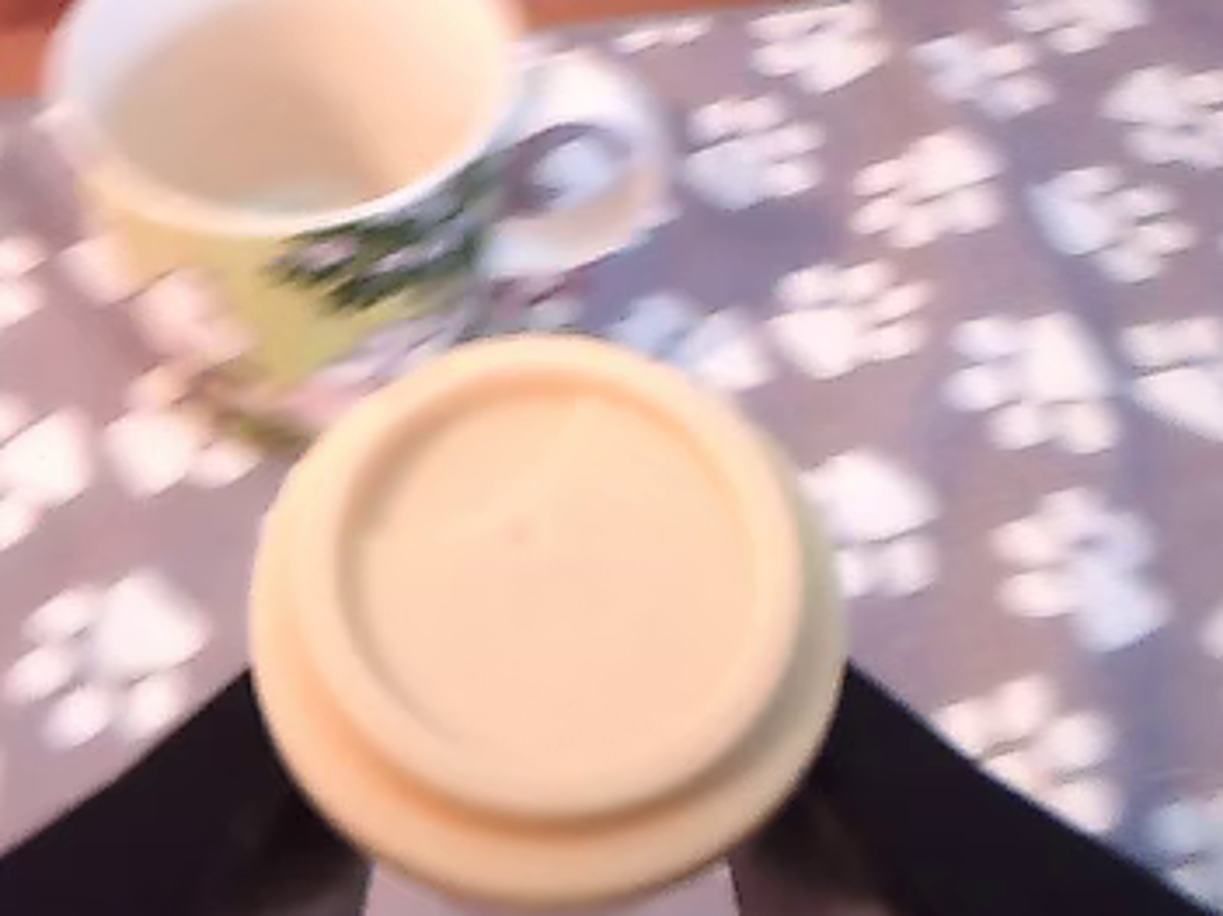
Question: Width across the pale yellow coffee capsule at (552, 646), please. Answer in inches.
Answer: 1.2 inches

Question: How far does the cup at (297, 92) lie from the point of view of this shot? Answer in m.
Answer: 0.334 metres

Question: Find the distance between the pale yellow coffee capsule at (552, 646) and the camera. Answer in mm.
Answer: 83 millimetres

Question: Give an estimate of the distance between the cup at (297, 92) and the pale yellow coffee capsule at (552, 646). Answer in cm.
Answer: 26.0 centimetres

